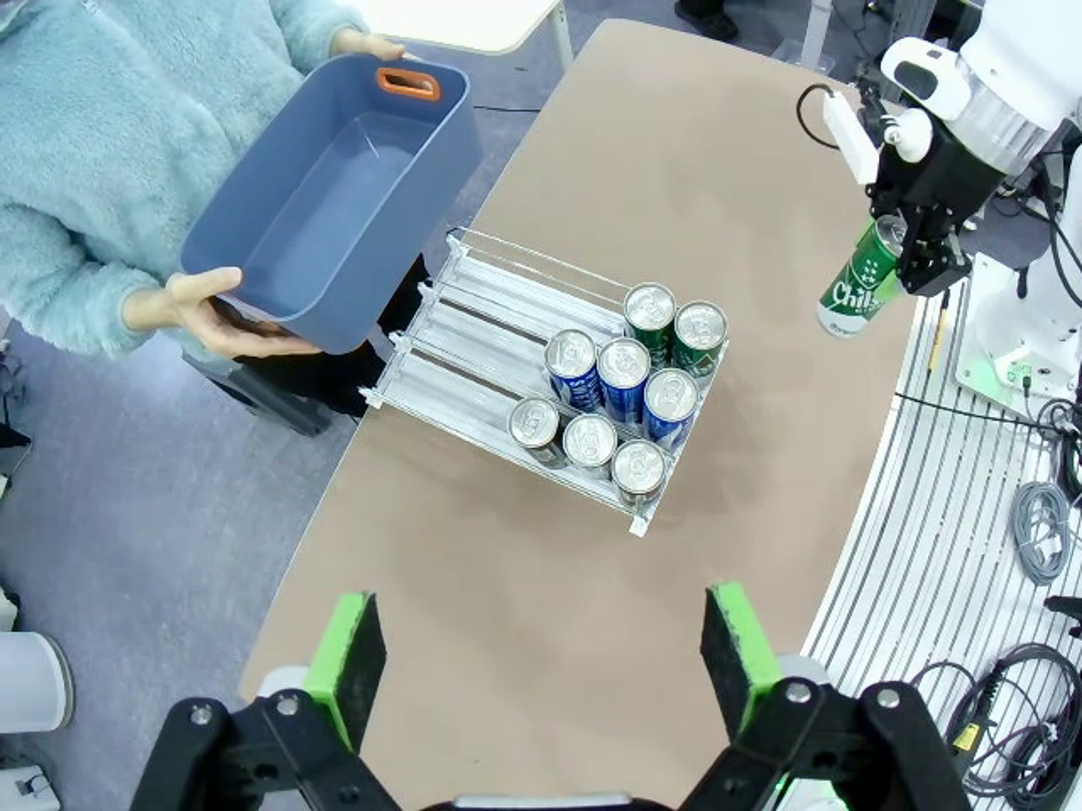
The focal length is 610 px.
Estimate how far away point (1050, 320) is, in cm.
61.4
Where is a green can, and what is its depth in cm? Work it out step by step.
Pixel: (648, 303)
Edges: (626, 325), (672, 325)
Size in pixels = 672 - 626 = 46 px
True size ~ 4.4 cm
Depth = focal length * true size / size in pixels = 610 * 4.4 / 46 = 58.3 cm
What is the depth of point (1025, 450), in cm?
73.2
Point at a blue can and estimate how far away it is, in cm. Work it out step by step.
Pixel: (568, 353)
Edges: (550, 374), (595, 368)
Size in pixels = sqrt((595 - 550)**2 + (374 - 368)**2) = 45 px
True size ~ 4.3 cm
Depth = focal length * true size / size in pixels = 610 * 4.3 / 45 = 58.3 cm
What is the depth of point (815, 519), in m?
0.639
